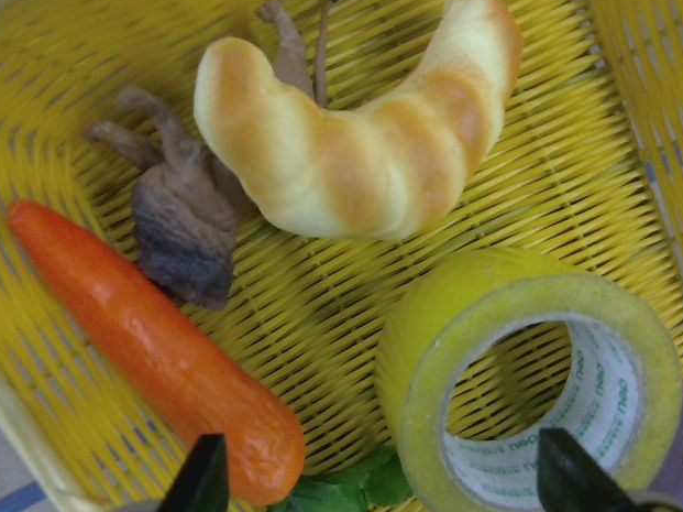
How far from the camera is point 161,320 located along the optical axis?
0.600 ft

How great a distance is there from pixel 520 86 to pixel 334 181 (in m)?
0.106

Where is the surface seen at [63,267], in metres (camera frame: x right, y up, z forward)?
(-0.092, -0.004, 0.169)

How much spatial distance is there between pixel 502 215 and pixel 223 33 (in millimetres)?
138

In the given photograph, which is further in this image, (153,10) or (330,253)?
(330,253)

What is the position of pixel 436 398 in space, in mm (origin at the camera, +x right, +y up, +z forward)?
(34, -51, 184)

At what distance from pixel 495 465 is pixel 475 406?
2.8cm

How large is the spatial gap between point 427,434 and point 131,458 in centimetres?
10.7

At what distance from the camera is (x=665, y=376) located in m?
0.196

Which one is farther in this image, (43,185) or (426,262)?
(426,262)

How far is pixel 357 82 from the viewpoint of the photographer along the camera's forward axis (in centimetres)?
20.7

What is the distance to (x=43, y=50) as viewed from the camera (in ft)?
0.531

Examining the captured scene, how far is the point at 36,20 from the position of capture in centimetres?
15.1

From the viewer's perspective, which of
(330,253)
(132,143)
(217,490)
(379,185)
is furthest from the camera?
(330,253)

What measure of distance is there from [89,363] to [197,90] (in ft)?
0.343

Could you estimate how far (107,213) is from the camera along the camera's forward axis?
0.206 metres

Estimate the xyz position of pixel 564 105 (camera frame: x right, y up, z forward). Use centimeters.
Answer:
(9.5, 6.4, 21.8)

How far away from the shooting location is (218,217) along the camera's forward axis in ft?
0.591

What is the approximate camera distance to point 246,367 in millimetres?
226

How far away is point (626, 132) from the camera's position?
8.90 inches

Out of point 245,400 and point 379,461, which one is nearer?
point 245,400

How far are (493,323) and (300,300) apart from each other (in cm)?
8.3

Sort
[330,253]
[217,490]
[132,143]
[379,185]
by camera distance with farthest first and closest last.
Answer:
[330,253] > [132,143] > [379,185] > [217,490]
